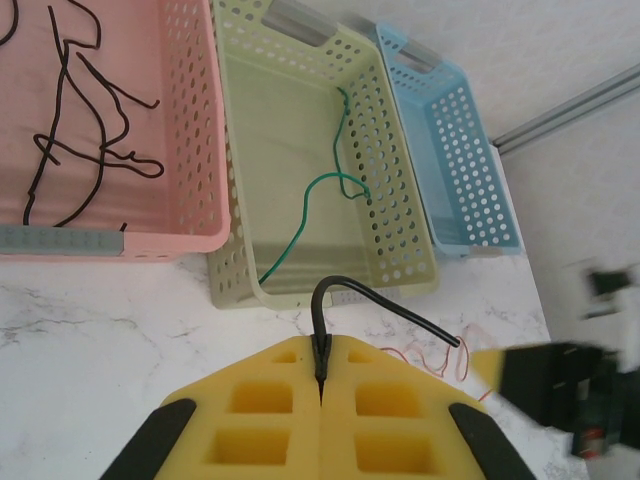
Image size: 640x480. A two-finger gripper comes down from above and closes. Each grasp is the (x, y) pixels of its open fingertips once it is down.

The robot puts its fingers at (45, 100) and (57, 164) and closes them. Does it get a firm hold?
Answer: No

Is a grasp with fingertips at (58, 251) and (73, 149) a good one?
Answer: No

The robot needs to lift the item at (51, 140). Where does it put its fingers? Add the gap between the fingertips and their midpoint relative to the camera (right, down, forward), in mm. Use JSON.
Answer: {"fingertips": [[45, 78], [58, 189]], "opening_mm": 87, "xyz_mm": [-190, -76, 274]}

